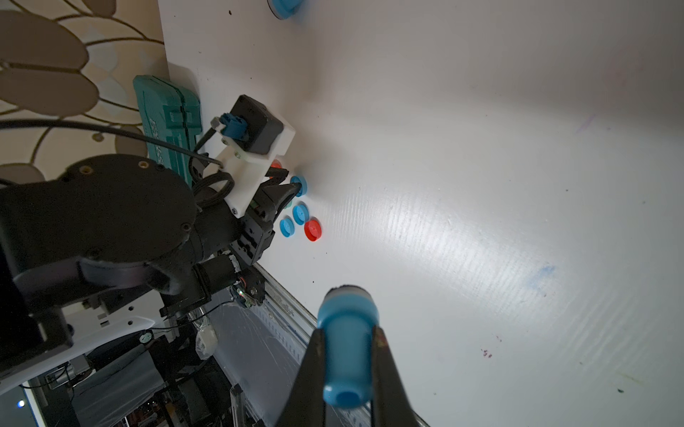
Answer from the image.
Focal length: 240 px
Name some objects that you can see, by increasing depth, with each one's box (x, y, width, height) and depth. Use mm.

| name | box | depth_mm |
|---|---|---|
| red bottle cap | [304, 220, 18, 22] | 310 |
| teal plastic case | [133, 75, 69, 111] | 406 |

